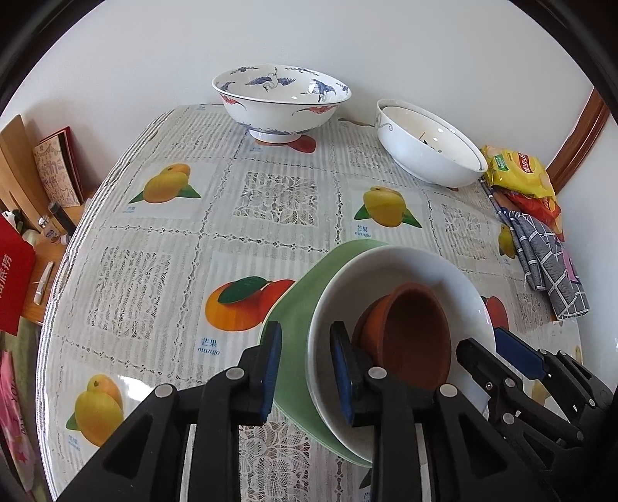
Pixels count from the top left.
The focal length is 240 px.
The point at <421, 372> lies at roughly 12 cm from the camera.
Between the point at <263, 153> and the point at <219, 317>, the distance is 21 cm.
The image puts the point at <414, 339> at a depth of 12 cm.
